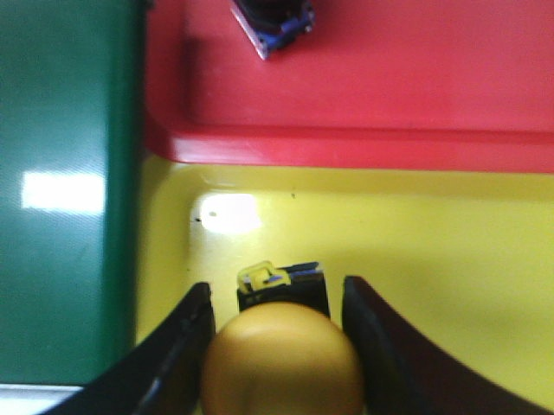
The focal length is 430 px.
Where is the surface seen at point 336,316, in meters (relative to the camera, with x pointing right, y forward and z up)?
(0.032, 0.220, -0.061)

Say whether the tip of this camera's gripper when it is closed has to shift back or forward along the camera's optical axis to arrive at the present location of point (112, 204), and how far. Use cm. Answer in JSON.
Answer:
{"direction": "forward", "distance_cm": 4.1}

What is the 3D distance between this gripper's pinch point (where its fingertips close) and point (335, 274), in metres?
0.108

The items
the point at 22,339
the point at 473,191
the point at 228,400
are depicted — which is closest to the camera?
the point at 228,400

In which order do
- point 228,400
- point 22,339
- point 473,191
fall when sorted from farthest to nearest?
point 473,191 > point 22,339 > point 228,400

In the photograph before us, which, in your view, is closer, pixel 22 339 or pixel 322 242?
pixel 22 339

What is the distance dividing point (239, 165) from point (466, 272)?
127mm

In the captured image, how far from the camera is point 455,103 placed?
0.710 feet

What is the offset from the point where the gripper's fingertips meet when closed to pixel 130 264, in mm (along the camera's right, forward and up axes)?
(-58, 47, 6)

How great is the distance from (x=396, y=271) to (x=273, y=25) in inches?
5.27

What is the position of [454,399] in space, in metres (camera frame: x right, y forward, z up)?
(0.026, 0.062, -0.029)

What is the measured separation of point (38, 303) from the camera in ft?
0.516

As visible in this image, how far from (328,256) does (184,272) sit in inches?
2.96

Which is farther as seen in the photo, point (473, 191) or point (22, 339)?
point (473, 191)

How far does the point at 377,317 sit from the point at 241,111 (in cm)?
15.3

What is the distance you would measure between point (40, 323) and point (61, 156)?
62 millimetres

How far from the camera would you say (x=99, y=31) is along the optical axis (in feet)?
0.519

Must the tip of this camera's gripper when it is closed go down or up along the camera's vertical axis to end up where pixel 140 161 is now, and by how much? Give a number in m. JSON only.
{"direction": "up", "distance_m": 0.046}

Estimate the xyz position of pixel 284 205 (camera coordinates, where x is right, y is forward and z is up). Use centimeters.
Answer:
(0.5, 22.2, -0.4)

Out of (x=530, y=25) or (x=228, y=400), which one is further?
(x=530, y=25)

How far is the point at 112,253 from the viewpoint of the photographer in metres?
0.157

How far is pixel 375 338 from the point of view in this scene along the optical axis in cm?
8.4

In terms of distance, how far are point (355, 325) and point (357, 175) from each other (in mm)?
112

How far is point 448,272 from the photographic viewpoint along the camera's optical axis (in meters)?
0.218

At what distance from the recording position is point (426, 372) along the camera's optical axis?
0.071m

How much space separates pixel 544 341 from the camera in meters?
0.215

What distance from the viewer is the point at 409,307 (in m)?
0.218
